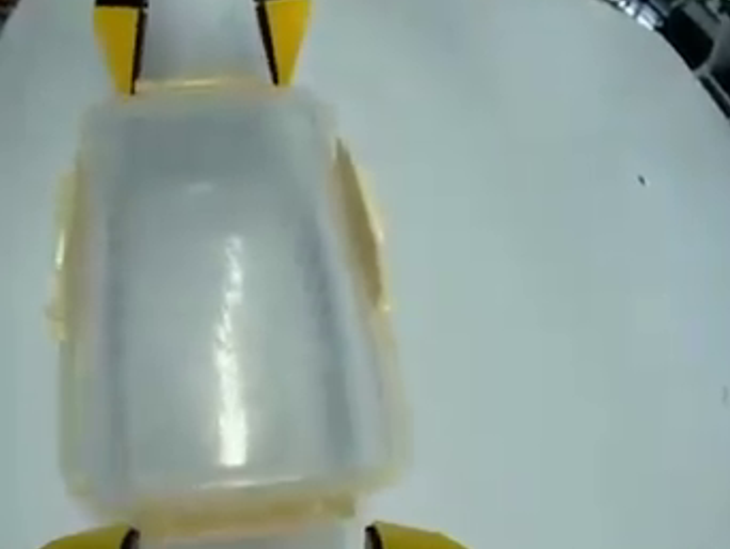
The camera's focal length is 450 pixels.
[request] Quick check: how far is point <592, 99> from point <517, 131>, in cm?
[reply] About 17.9 cm.
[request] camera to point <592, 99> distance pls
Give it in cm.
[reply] It's 44.2 cm away.
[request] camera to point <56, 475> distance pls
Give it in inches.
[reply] Maybe 6.1 in.
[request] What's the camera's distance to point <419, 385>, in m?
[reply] The depth is 0.226 m.
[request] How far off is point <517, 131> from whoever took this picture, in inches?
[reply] The depth is 14.0 in.
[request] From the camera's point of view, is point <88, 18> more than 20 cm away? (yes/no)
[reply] yes
